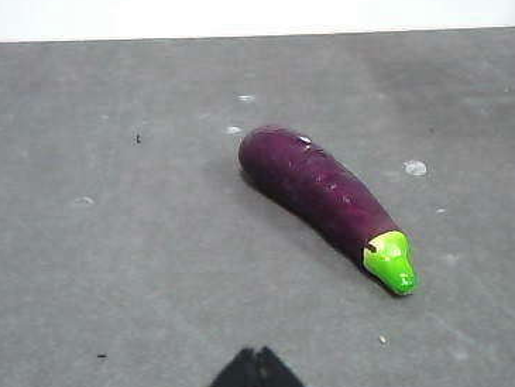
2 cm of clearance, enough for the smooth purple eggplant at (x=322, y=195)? no
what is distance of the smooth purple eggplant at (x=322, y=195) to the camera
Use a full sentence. Along the camera's viewing axis, the smooth purple eggplant at (x=322, y=195) is 36.8 cm out.
